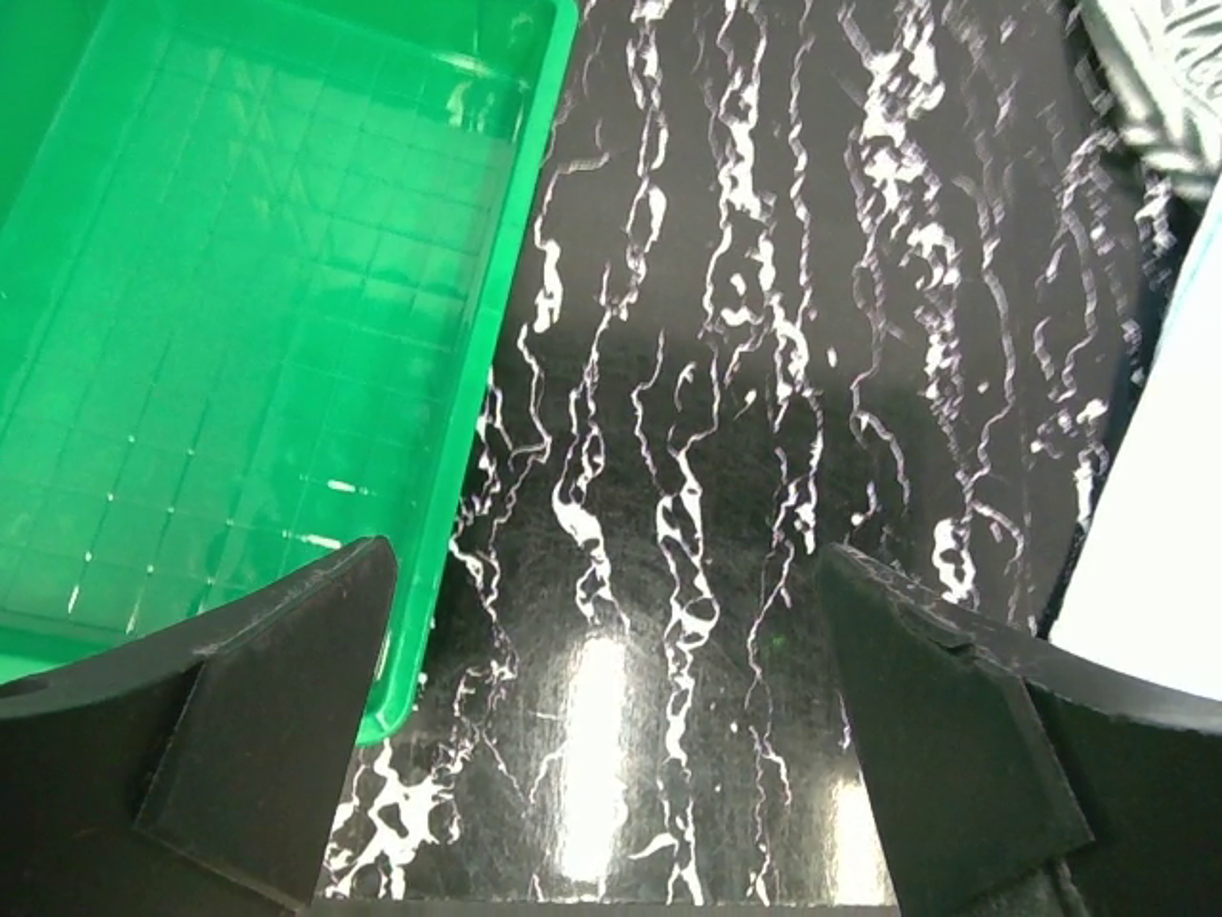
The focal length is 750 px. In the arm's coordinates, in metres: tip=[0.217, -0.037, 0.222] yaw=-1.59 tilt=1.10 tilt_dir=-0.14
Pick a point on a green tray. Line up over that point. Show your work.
Green tray: at (264, 199)
Where the gripper would land: (506, 601)
Offset right in the picture ≈ -0.131 m
Offset up in the picture ≈ 0.199 m
Picture right, in the arm's axes = (cos(yaw), sin(yaw)) = (cos(-1.59), sin(-1.59)) = (-0.019, -1.000)
Picture up, in the arm's axes = (-sin(yaw), cos(yaw)) = (1.000, -0.019)
Move = offset right · picture right + offset up · picture up = -0.131 · (-0.019, -1.000) + 0.199 · (1.000, -0.019) = (0.201, 0.127) m
Target = tip + move = (0.217, -0.037) + (0.201, 0.127) = (0.418, 0.090) m
Distance to move = √(0.201² + 0.127²) = 0.238 m
Lined up before moving (within 0.02 m)? 0.238 ≥ 0.02, so no
